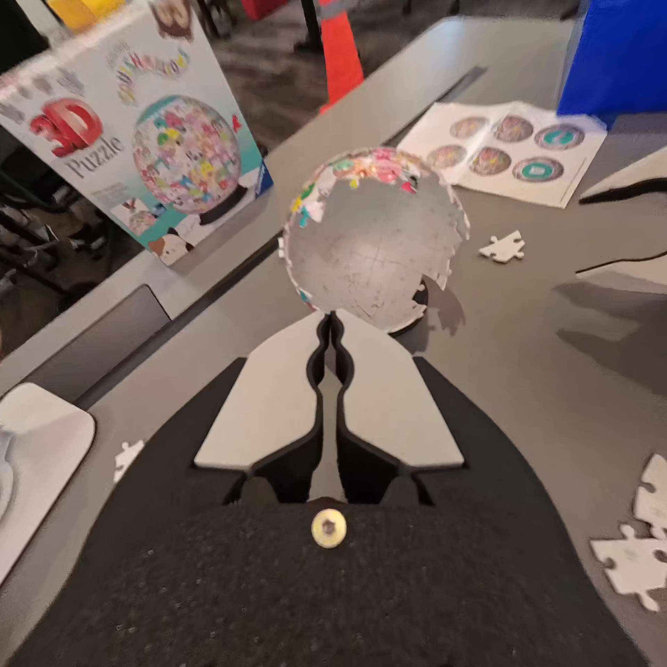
**Question:** camera to the spot at (x=42, y=387) distance pls
Options: 33 cm | 62 cm | 117 cm
**Answer:** 33 cm

**Question:** camera to the spot at (x=372, y=441) distance pls
Options: 4 cm | 7 cm
**Answer:** 7 cm

**Question:** camera to the half-built puzzle ball at pixel (x=368, y=238) distance pls
Options: 19 cm | 78 cm | 160 cm | 38 cm
**Answer:** 19 cm

**Question:** camera to the spot at (x=206, y=368) distance pls
Options: 19 cm | 12 cm | 29 cm | 8 cm
**Answer:** 29 cm

**Question:** camera to the spot at (x=634, y=233) distance pls
Options: 72 cm | 24 cm | 41 cm
**Answer:** 24 cm

**Question:** camera to the spot at (x=290, y=314) distance pls
Options: 29 cm | 15 cm
**Answer:** 29 cm

**Question:** Say how far the spot at (x=372, y=441) is from the half-built puzzle ball at pixel (x=368, y=238).
Options: 8 cm | 15 cm
**Answer:** 15 cm

